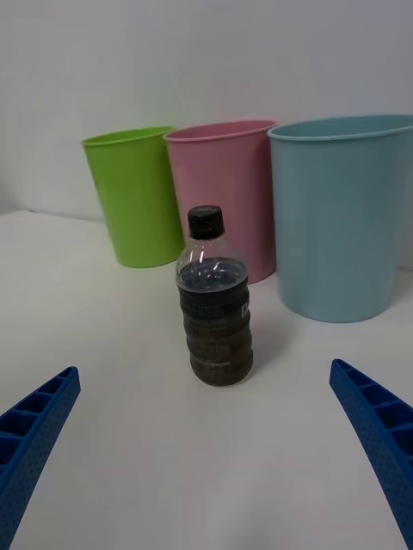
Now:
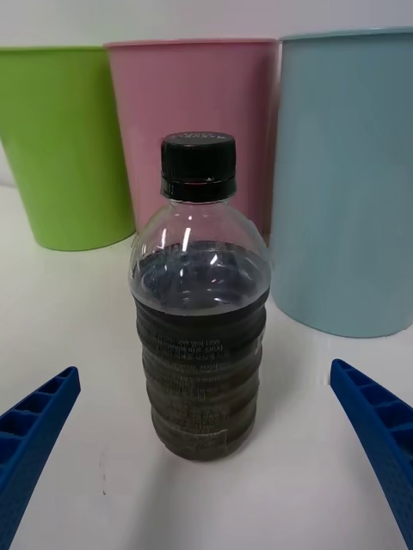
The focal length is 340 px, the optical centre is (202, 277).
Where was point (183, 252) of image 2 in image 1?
[200, 263]
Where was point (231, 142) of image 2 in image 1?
[219, 211]
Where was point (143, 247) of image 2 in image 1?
[180, 262]
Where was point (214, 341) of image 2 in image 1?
[216, 306]
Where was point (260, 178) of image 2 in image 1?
[269, 213]
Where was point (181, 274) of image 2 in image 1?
[199, 274]
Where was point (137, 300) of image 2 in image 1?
[179, 287]
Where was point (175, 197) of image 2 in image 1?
[195, 237]
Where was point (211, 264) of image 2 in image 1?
[214, 269]
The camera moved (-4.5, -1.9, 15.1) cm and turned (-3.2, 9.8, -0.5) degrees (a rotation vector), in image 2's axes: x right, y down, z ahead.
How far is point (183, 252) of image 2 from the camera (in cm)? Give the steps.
Match in image 1: (200, 263)
Lens distortion: small
Corrected for the turn = (200, 263) rotated by (3.2, -9.8, 0.5) degrees = (141, 243)
Disparity in x = 141 − 183 = -42 px
Pixels from centre = 141 − 202 = -61 px
Depth = (focal length × move right − pixels from centre × move ahead) / disparity = (340 × (-4.5) − (-61) × 15.1) / (-42) = (-1530 − (-921.1)) / (-42) = -608.9 / (-42) = 14.5 cm
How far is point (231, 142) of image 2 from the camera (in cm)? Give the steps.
Match in image 1: (219, 211)
Lens distortion: small
Corrected for the turn = (219, 211) rotated by (3.2, -9.8, 0.5) degrees = (161, 190)
Disparity in x = 161 − 231 = -70 px
Pixels from centre = 161 − 202 = -41 px
Depth = (focal length × move right − pixels from centre × move ahead) / disparity = (340 × (-4.5) − (-41) × 15.1) / (-70) = (-1530 − (-619.1)) / (-70) = -910.9 / (-70) = 13.0 cm
